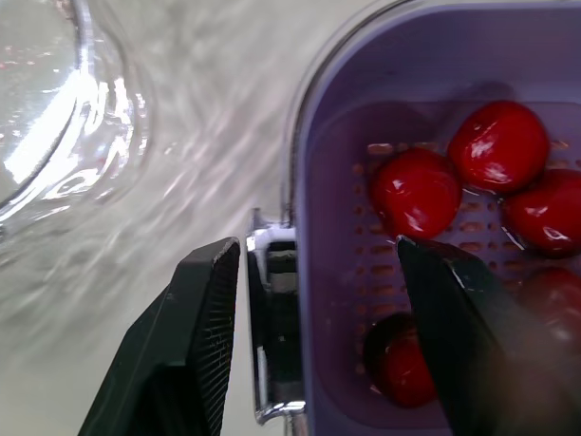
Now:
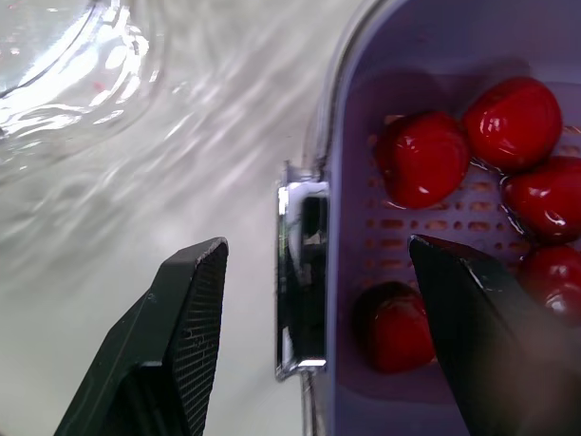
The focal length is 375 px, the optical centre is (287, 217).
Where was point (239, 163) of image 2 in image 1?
[236, 214]
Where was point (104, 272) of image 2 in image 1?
[117, 331]
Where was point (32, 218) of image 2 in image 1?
[45, 286]
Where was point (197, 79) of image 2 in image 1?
[187, 138]
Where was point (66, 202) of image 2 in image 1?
[75, 269]
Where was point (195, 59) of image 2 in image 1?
[182, 120]
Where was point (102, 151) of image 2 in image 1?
[103, 217]
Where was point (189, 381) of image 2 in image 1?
on the gripper
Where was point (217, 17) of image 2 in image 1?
[200, 78]
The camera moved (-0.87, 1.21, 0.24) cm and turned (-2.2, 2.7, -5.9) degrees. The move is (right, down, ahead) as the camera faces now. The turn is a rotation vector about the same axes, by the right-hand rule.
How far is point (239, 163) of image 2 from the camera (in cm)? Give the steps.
Same point in image 1: (236, 214)
Lens distortion: small
Corrected for the turn = (236, 214) rotated by (2.2, -2.7, 5.9) degrees = (219, 193)
Parallax in y = 193 - 163 = 30 px
Pixels from centre = 193 - 217 = -24 px
Depth = (focal length × move down - pixels from centre × move ahead) / parallax = (375 × 1.21 - (-24) × 0.24) / 30 = (453.75 - (-5.76)) / 30 = 459.51 / 30 = 15.3 cm
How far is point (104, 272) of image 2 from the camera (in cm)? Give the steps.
Same point in image 1: (117, 331)
Lens distortion: small
Corrected for the turn = (117, 331) rotated by (2.2, -2.7, 5.9) degrees = (87, 299)
Parallax in y = 299 - 272 = 27 px
Pixels from centre = 299 - 217 = 82 px
Depth = (focal length × move down - pixels from centre × move ahead) / parallax = (375 × 1.21 - 82 × 0.24) / 27 = (453.75 - 19.68) / 27 = 434.07 / 27 = 16.1 cm
